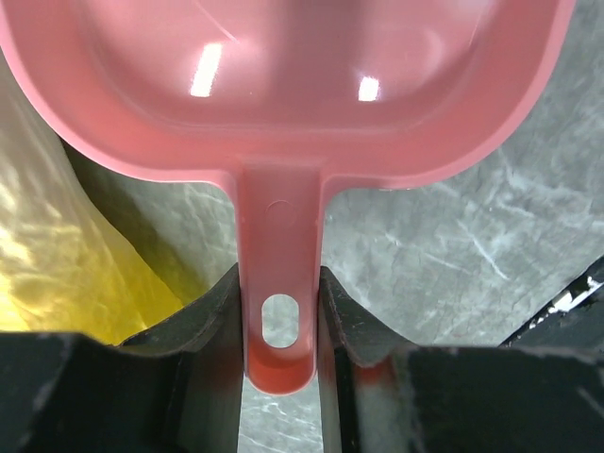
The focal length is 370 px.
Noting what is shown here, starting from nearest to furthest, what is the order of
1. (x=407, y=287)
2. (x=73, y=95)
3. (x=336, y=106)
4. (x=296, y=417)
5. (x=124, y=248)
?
(x=73, y=95)
(x=336, y=106)
(x=124, y=248)
(x=407, y=287)
(x=296, y=417)

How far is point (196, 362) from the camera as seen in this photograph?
6.3 centimetres

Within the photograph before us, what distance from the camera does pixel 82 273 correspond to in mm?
144

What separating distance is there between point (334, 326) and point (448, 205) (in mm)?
104

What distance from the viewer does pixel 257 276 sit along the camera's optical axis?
118mm

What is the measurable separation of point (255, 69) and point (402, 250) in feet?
0.368

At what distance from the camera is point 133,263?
16.8cm

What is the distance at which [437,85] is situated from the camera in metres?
0.122

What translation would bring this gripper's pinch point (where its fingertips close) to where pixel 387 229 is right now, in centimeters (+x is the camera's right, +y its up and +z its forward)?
(4.8, 1.7, 2.9)

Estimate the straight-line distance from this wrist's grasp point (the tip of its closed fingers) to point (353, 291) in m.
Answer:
0.073

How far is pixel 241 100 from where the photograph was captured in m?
0.127

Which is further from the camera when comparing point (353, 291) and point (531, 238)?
point (353, 291)

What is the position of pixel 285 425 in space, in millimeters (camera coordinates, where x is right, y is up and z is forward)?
(-14, -187, 349)

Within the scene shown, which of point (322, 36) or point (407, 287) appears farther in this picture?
point (407, 287)

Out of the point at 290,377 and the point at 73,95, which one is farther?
the point at 290,377

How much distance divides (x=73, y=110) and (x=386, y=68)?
96 millimetres

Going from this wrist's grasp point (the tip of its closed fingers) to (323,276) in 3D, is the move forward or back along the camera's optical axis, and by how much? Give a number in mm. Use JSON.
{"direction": "back", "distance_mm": 21}

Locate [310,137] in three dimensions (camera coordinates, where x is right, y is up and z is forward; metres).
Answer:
(0.003, 0.031, 0.124)

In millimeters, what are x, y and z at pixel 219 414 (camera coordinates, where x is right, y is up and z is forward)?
(-18, -42, 82)

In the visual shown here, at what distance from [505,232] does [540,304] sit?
0.062m

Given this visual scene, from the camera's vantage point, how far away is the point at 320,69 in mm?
122

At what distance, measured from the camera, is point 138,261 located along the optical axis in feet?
0.565

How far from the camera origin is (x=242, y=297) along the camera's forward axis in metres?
0.116

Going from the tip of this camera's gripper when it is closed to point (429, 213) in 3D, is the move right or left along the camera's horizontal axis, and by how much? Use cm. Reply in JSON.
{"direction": "right", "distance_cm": 6.5}

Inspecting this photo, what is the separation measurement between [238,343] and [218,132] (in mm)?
70

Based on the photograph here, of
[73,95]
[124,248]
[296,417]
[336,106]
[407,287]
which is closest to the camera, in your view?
[73,95]

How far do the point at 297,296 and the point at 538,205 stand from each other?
0.118 meters
